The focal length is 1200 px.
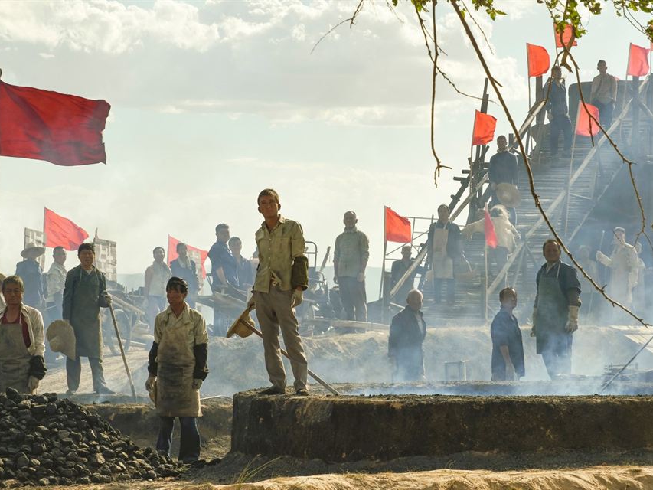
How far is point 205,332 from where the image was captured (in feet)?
32.6

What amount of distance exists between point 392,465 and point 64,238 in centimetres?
1932

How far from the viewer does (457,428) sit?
8130mm

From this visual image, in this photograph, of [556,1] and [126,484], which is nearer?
[556,1]

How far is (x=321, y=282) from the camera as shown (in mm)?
25740

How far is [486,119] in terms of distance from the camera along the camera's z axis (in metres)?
24.8

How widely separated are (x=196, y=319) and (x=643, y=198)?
66.4ft

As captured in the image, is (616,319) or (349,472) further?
(616,319)

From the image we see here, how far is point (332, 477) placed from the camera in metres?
7.12

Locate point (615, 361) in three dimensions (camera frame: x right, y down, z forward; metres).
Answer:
(5.18, 2.09, 21.24)

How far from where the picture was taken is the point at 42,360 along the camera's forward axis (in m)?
10.9

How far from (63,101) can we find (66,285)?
3.20 metres

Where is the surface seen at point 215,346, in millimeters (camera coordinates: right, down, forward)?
(-1969, 1802, 21422)

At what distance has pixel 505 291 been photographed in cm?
1430

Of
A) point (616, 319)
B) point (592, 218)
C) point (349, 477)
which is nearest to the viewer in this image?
point (349, 477)

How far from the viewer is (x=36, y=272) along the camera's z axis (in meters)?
19.9

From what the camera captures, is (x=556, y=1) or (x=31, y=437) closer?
(x=556, y=1)

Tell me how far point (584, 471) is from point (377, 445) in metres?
1.43

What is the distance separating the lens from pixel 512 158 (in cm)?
2324

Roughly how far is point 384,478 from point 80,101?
32.8 ft

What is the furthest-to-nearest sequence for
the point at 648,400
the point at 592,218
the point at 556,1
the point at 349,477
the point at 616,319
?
the point at 592,218 > the point at 616,319 > the point at 648,400 > the point at 349,477 > the point at 556,1

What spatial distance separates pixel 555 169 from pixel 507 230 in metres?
4.35

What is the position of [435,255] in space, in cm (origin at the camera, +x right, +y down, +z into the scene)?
(208, 20, 2267)
